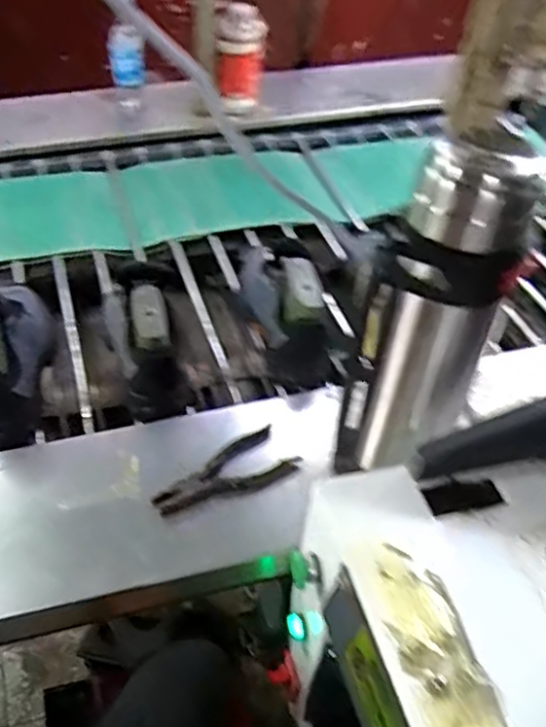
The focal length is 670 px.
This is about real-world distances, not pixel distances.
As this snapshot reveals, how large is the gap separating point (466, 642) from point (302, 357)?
554 mm

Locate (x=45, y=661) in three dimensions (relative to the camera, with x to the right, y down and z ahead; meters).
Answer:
(-0.503, 0.658, 1.362)

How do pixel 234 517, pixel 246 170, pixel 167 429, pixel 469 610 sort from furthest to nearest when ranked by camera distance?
pixel 246 170 → pixel 167 429 → pixel 234 517 → pixel 469 610

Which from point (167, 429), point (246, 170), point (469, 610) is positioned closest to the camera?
point (469, 610)

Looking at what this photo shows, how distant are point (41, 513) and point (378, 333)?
43.6 centimetres

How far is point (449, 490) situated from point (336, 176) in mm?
1248

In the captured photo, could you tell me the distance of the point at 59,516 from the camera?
764mm

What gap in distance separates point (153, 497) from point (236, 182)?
1071 mm

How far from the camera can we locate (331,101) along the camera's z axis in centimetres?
175.3

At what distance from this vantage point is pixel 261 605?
4.640 feet

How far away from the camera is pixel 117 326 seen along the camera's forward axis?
1.069 meters

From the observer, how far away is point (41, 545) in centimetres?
72.9

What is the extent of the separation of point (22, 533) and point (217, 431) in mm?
282

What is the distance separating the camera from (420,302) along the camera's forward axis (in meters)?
0.656

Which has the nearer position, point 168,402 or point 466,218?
point 466,218

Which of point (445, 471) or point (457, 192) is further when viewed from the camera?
point (445, 471)

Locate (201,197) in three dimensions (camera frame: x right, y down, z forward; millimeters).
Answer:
(-177, -382, 1690)

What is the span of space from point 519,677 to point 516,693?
13mm

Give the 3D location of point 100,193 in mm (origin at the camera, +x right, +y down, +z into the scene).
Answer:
(-402, -376, 1609)

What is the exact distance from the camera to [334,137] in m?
1.731

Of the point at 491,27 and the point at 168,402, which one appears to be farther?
the point at 168,402

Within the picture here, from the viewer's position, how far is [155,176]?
163.4cm

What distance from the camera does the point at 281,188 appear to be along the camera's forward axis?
1733 millimetres
